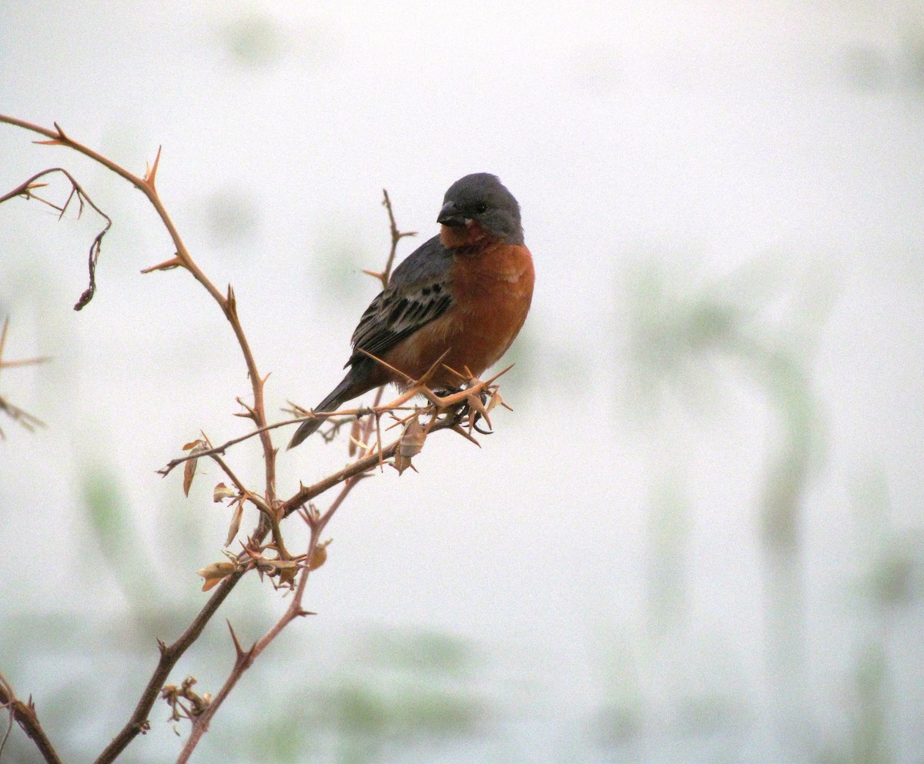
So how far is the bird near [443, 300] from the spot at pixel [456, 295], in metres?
0.004 m
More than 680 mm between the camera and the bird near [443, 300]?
no
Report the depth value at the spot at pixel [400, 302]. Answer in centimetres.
41.9 cm
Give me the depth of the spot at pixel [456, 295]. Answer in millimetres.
411 mm
